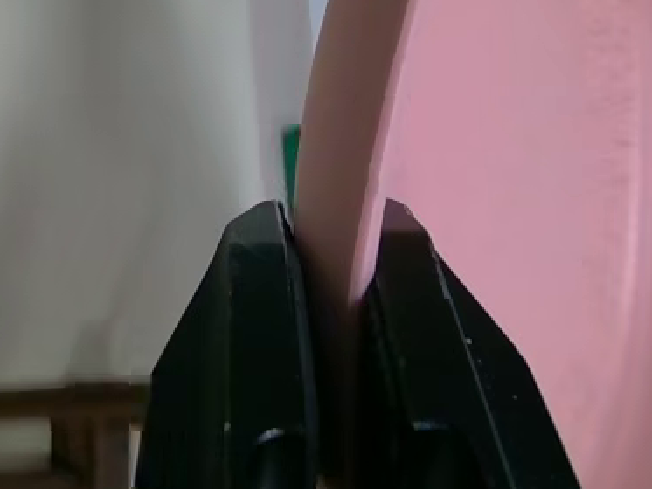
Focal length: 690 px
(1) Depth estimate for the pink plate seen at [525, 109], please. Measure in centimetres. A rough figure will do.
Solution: The camera is 16 cm from the pink plate seen at [525, 109].
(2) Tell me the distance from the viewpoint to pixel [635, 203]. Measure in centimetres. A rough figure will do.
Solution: About 23 cm from the camera.
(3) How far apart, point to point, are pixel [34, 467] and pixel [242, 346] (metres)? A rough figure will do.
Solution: It's about 0.19 m.
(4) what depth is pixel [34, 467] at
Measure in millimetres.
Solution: 223 mm or so.
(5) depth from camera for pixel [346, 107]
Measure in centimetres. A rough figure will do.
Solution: Close to 7 cm.
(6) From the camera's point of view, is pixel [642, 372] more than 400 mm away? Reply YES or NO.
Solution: NO.
